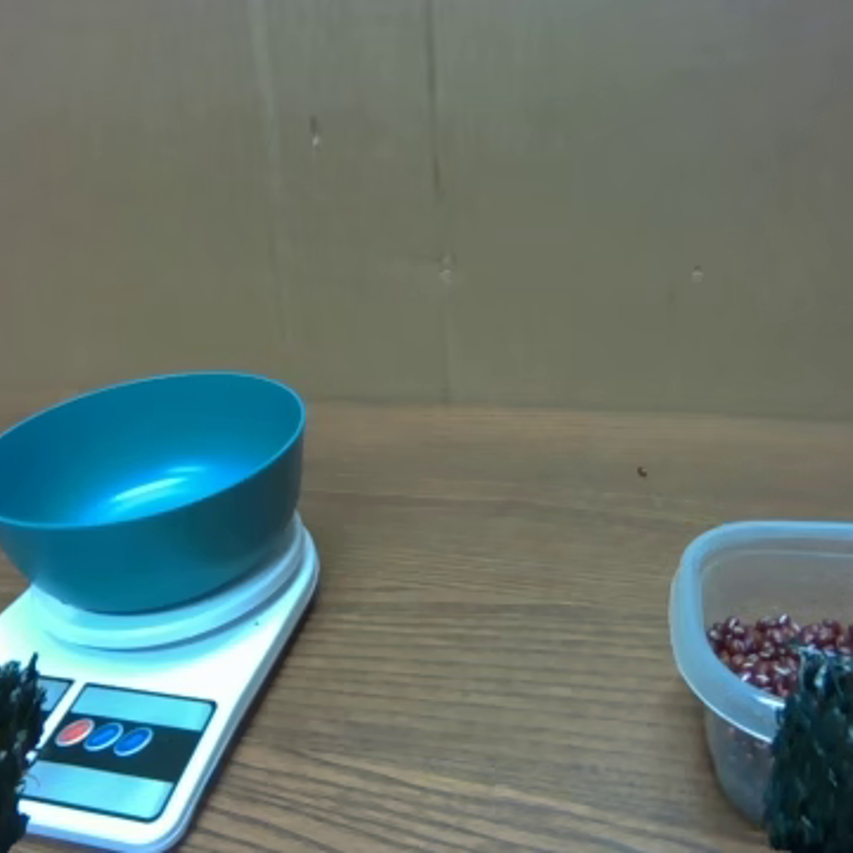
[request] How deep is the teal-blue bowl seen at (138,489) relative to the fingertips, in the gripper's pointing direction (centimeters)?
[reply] It's 32.6 cm.
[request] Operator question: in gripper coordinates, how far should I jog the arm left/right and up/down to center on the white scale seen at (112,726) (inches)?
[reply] Shift 5.0 in left and 7.1 in down.
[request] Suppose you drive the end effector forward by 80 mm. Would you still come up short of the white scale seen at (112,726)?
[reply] yes
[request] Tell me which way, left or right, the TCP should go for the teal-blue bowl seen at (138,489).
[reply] Left, as far as I can tell.
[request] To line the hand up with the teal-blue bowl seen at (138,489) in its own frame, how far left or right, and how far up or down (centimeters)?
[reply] It's 16.5 cm left and 15.4 cm down.
